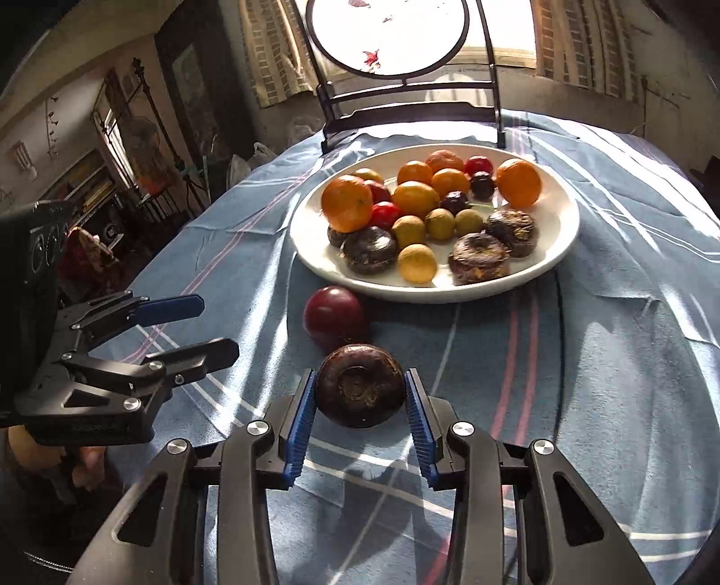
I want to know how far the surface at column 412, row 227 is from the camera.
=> 197 mm
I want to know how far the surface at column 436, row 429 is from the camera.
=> 80 mm
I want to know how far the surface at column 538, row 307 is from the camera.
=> 153 mm
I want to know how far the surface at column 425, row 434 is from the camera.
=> 78 mm
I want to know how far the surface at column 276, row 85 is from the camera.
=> 899 mm
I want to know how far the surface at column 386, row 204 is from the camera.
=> 214 mm
